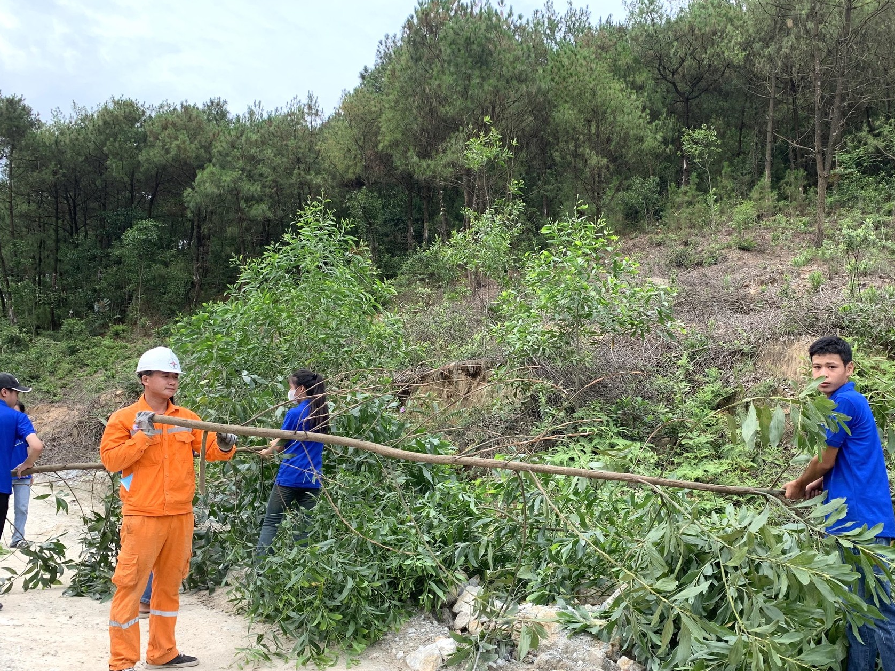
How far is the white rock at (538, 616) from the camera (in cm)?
374.0
